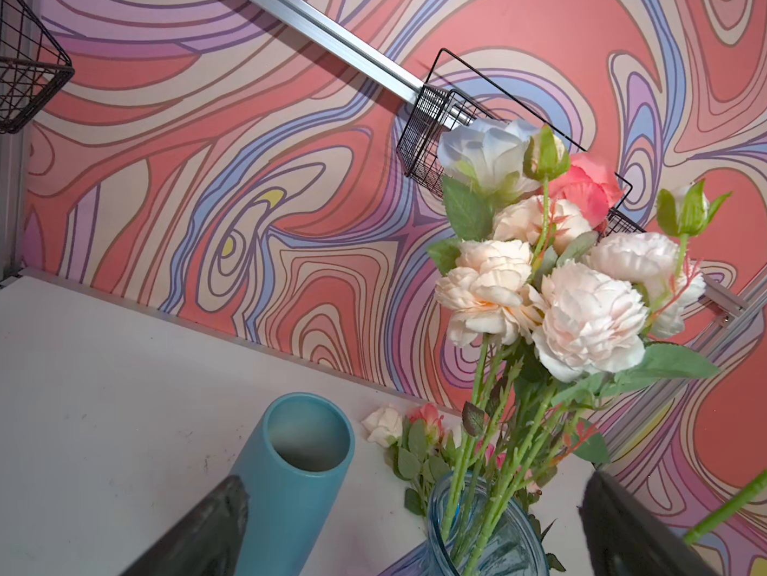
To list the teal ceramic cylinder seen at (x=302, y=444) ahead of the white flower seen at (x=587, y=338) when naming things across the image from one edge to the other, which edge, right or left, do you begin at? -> left
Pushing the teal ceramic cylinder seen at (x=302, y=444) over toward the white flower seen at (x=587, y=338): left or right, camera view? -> right
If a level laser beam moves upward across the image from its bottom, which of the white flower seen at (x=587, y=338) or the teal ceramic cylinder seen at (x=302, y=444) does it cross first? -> the teal ceramic cylinder
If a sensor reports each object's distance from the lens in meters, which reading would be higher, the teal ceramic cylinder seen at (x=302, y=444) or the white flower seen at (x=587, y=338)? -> the teal ceramic cylinder
